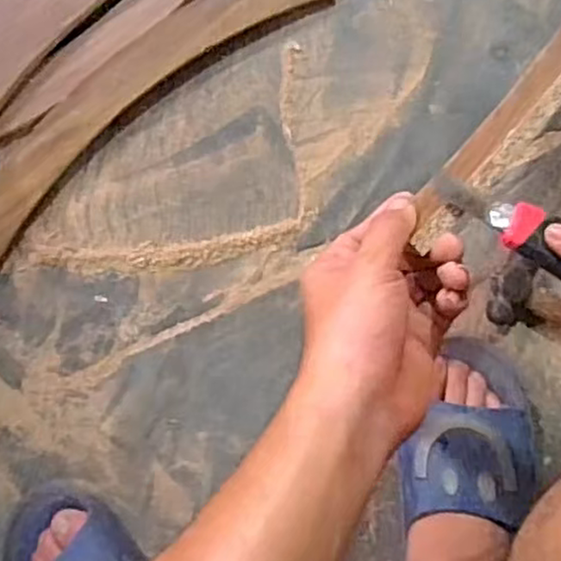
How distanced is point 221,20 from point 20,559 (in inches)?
20.60

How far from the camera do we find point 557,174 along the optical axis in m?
0.620

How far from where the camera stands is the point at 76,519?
0.599m

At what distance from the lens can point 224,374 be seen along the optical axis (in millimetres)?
633

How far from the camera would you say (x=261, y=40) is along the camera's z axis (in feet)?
2.057

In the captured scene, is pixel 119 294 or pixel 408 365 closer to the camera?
pixel 408 365

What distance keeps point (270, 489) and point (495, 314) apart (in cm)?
33.6

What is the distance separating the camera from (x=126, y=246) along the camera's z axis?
0.634 metres

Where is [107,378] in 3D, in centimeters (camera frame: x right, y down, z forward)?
(-16.2, 9.1, 63.6)

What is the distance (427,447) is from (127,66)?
0.427 meters

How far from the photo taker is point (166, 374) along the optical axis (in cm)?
63.2

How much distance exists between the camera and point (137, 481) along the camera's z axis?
0.627 meters

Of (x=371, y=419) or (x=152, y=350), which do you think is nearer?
(x=371, y=419)

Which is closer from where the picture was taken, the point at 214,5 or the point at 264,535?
the point at 264,535

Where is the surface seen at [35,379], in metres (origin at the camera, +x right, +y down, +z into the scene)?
(-0.230, 0.093, 0.636)

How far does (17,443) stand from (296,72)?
433 millimetres

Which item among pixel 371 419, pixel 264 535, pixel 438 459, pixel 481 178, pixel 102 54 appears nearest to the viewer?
pixel 264 535

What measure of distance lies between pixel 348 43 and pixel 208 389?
34.7cm

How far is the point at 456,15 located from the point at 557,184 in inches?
7.13

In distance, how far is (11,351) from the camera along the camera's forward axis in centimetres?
63.7

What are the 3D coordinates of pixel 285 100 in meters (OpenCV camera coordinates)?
(0.005, -0.169, 0.625)

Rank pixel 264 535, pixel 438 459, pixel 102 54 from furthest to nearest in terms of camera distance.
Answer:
pixel 102 54 → pixel 438 459 → pixel 264 535

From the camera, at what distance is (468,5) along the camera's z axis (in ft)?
2.056
